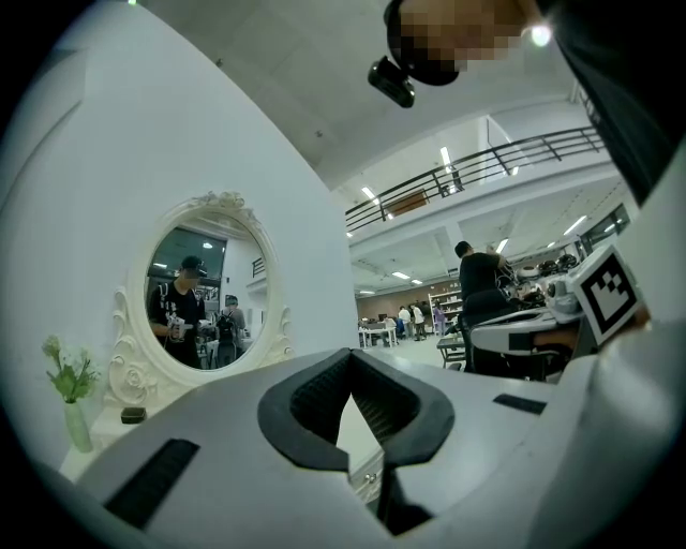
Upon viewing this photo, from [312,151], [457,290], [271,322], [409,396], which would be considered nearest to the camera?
[409,396]

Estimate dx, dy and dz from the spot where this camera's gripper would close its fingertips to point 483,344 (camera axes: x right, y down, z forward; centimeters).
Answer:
(16.2, 3.3, 4.3)

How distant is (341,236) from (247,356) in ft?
3.282

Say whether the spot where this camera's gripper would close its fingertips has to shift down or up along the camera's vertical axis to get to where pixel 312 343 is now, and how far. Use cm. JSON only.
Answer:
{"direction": "down", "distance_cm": 28.3}

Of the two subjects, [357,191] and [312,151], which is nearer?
[312,151]

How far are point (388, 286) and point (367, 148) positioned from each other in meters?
4.323

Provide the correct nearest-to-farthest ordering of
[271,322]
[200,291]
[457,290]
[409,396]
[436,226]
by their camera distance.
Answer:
[409,396]
[200,291]
[271,322]
[436,226]
[457,290]

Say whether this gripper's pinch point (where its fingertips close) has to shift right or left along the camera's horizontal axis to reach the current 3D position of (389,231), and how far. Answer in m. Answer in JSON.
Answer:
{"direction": "right", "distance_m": 0.842}

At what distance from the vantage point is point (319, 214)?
3.436 ft

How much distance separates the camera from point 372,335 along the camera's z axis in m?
5.515

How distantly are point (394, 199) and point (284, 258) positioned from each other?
3418 millimetres

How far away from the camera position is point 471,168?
2.576 meters

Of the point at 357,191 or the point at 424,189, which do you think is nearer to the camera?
the point at 424,189

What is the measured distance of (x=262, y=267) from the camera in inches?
25.18

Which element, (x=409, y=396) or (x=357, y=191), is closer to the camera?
(x=409, y=396)

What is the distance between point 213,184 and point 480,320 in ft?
6.186

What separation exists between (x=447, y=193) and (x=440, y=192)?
227 millimetres

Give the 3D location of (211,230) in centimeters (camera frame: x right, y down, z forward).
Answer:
(-49.3, -16.5, 48.3)

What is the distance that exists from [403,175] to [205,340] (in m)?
5.703

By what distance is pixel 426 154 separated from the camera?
3.772 metres

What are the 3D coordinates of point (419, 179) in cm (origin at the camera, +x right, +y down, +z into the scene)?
(158.1, -203.9, 298.1)

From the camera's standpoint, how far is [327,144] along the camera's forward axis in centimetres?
383.9

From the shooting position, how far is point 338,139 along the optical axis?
12.218ft

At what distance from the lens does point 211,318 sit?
1.440ft

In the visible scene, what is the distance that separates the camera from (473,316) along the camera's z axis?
1.131 meters

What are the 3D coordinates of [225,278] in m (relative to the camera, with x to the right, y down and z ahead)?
(-0.438, 0.013, 0.510)

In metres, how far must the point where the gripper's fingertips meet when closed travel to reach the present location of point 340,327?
0.883
